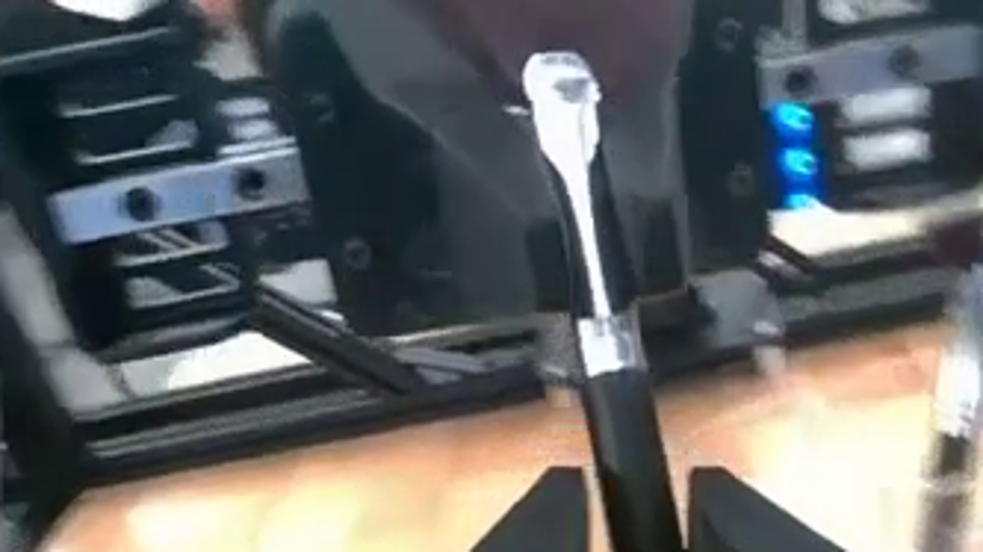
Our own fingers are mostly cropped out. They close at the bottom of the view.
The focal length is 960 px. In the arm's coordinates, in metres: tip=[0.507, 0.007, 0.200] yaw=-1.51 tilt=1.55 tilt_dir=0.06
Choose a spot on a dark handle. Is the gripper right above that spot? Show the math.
Dark handle: at (636, 535)
Going straight down, the gripper lands at: (637, 537)
Gap right in the picture: about 0.000 m
Gap up in the picture: about -0.006 m
Picture right, in the arm's axes = (cos(yaw), sin(yaw)) = (cos(-1.51), sin(-1.51)) = (0.061, -0.998)
Picture up, in the arm's axes = (-sin(yaw), cos(yaw)) = (0.998, 0.061)
Move = gap right * picture right + gap up * picture up = 0.000 * (0.061, -0.998) + (-0.006) * (0.998, 0.061) = (-0.006, 0.000) m
Goal = tip + move = (0.507, 0.007) + (-0.006, 0.000) = (0.501, 0.007) m
Length of the move = sqrt((-0.006)^2 + 0.000^2) = 0.006 m
Lined up (within 0.02 m)? 0.006 < 0.02, so yes
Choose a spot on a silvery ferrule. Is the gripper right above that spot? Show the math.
Silvery ferrule: at (562, 107)
Going straight down, the gripper lands at: (637, 537)
Gap right in the picture: about 0.002 m
Gap up in the picture: about 0.025 m
Picture right, in the arm's axes = (cos(yaw), sin(yaw)) = (cos(-1.51), sin(-1.51)) = (0.061, -0.998)
Picture up, in the arm's axes = (-sin(yaw), cos(yaw)) = (0.998, 0.061)
Move = gap right * picture right + gap up * picture up = 0.002 * (0.061, -0.998) + 0.025 * (0.998, 0.061) = (0.025, 0.000) m
Goal = tip + move = (0.507, 0.007) + (0.025, 0.000) = (0.532, 0.007) m
Length of the move = sqrt(0.025^2 + 0.000^2) = 0.025 m
Lined up (within 0.02 m)? 0.025 >= 0.02, so no
